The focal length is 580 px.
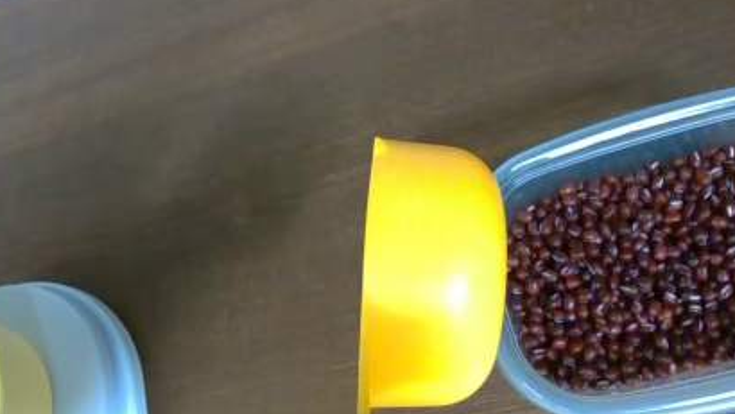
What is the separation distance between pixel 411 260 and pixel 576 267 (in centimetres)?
17.8

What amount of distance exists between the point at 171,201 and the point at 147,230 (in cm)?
2.3

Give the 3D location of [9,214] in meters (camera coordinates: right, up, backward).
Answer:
(-0.249, -0.005, -0.407)

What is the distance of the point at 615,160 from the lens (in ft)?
0.834

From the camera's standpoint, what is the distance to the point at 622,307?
0.247 metres

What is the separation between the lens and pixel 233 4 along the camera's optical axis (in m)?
0.417

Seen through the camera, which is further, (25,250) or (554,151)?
(25,250)

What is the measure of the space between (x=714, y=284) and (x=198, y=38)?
350mm

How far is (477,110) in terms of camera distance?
0.345 meters

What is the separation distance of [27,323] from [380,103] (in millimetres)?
239

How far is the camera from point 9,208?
0.408 m

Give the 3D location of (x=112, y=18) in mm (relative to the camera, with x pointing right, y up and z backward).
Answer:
(-188, 138, -442)

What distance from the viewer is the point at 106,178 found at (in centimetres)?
39.6

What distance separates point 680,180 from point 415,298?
0.208 metres

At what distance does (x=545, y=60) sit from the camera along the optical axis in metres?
0.345

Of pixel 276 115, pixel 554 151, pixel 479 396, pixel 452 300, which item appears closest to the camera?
pixel 452 300

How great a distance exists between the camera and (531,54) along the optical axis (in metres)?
0.348

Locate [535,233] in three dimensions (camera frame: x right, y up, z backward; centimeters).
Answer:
(7.6, -1.2, -26.4)

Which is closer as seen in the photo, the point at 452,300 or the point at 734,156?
the point at 452,300

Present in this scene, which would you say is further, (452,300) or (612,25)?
(612,25)

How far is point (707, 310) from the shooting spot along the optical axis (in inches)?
9.64

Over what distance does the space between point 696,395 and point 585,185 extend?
0.329 ft

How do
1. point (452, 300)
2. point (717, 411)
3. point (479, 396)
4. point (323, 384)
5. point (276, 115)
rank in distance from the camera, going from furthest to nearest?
1. point (276, 115)
2. point (323, 384)
3. point (479, 396)
4. point (717, 411)
5. point (452, 300)
